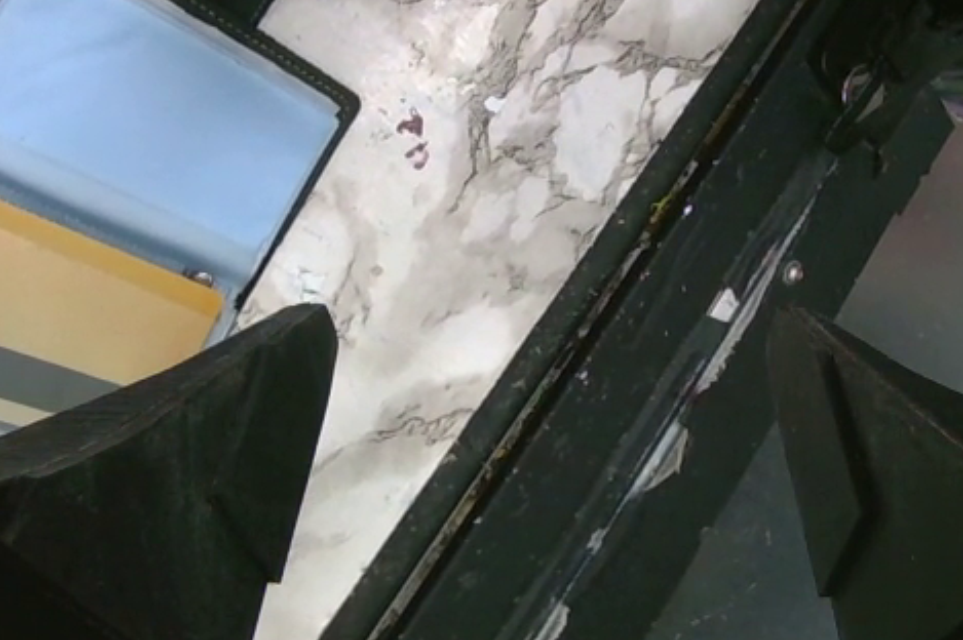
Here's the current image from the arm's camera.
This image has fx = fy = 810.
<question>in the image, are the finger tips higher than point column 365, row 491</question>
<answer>Yes.</answer>
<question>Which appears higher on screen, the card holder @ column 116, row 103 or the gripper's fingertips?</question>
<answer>The card holder @ column 116, row 103 is higher in the image.</answer>
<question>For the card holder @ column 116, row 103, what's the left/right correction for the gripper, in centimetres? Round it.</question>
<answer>Estimate: 13 cm left.</answer>
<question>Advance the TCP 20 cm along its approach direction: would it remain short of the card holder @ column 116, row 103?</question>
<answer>no</answer>
